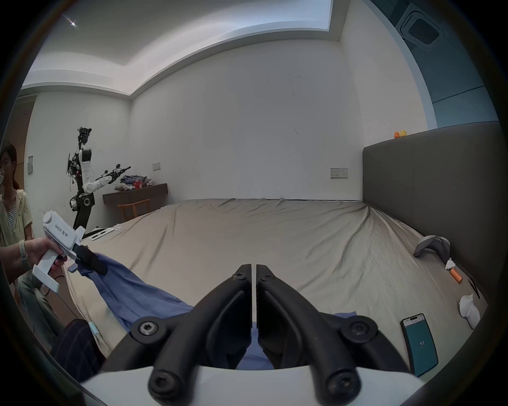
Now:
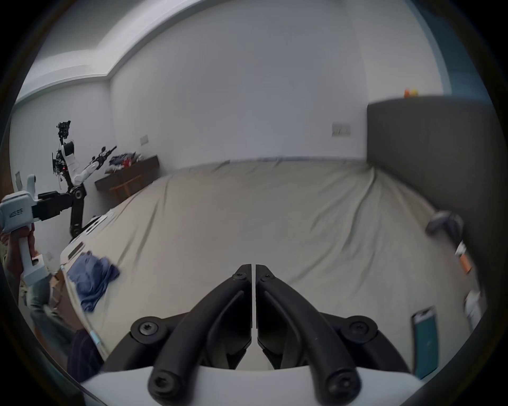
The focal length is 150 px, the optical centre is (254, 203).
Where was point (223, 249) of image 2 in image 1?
[230, 269]
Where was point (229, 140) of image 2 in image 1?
[236, 178]
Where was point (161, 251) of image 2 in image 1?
[171, 266]
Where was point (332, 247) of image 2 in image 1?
[325, 270]
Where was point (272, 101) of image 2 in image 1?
[277, 146]
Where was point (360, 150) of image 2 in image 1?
[356, 192]
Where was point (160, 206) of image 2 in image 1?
[169, 229]
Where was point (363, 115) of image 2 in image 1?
[358, 159]
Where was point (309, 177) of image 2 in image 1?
[307, 216]
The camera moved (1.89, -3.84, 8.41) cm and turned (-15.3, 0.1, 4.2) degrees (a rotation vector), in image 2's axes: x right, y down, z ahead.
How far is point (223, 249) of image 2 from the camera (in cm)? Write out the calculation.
Same point in image 1: (230, 269)
Lens distortion: too large to triangulate
Depth by eye ≈ 40.2 cm
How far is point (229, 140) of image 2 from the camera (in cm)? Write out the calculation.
Same point in image 1: (236, 178)
Lens distortion: small
Corrected for the turn = (236, 178) rotated by (15.3, -0.1, -4.2) degrees = (231, 135)
Parallax in y = 135 − 140 = -5 px, too small to triangulate
Depth by eye ≈ 128.5 cm
